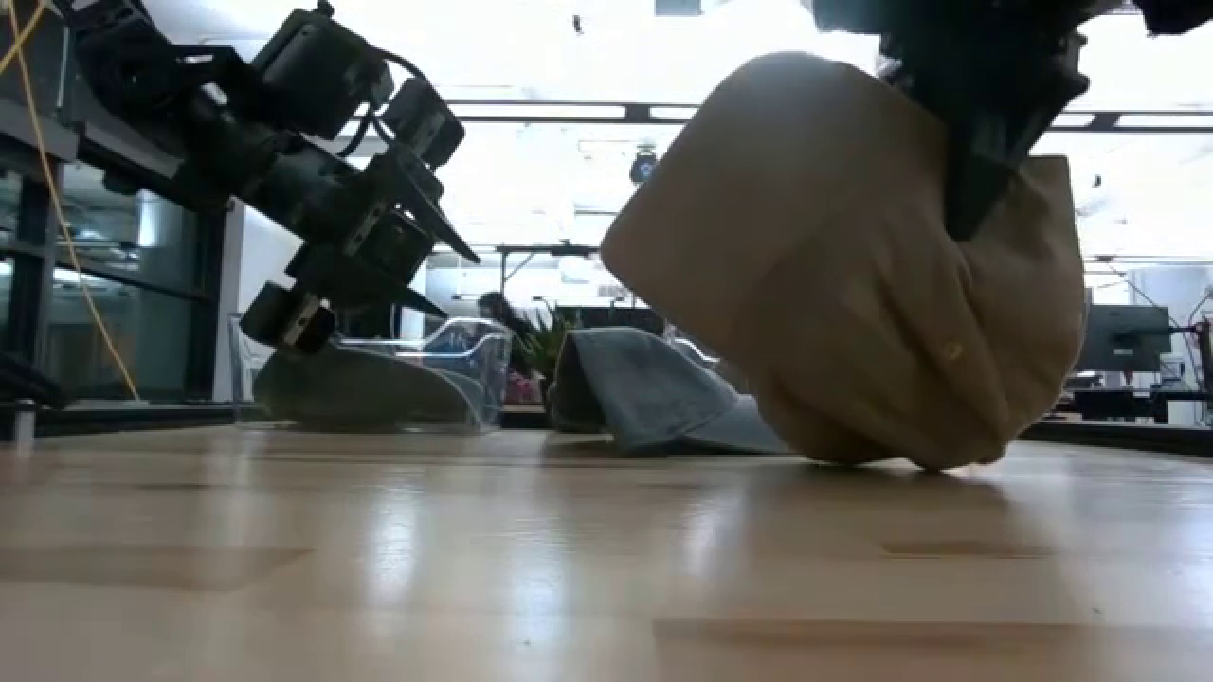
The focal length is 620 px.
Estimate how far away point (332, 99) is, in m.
0.411
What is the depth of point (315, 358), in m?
0.395
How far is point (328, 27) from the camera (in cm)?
40.3
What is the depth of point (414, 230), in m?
0.442
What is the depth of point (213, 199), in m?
0.423
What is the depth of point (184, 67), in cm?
38.0
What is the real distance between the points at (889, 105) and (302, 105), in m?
0.351
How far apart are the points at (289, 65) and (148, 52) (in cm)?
7.8
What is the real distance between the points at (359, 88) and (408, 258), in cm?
11.9
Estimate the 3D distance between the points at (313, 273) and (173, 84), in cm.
15.8
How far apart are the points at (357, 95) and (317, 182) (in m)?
0.098
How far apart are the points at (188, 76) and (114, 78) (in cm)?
4.1
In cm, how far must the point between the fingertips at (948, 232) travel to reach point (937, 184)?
2.2
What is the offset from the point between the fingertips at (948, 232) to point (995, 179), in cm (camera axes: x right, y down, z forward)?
1.8, -2.2, -0.5
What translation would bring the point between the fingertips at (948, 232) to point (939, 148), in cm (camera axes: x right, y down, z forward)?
0.0, -4.0, 0.8
